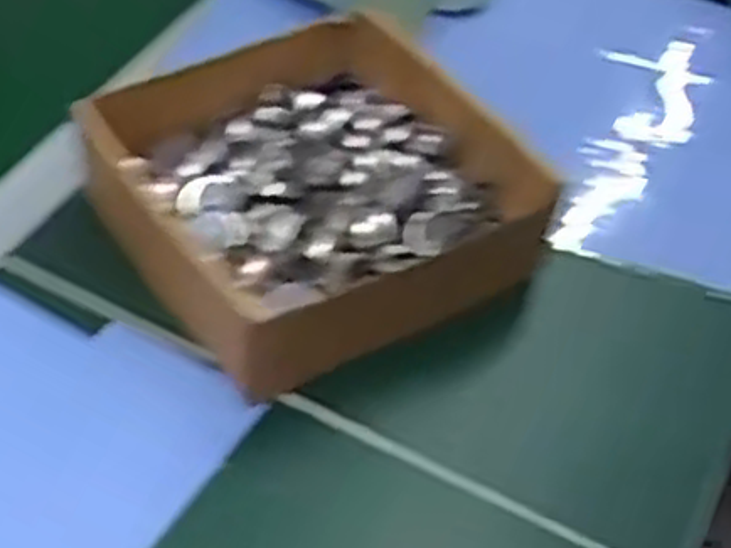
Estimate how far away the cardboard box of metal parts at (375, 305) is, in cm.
67.5
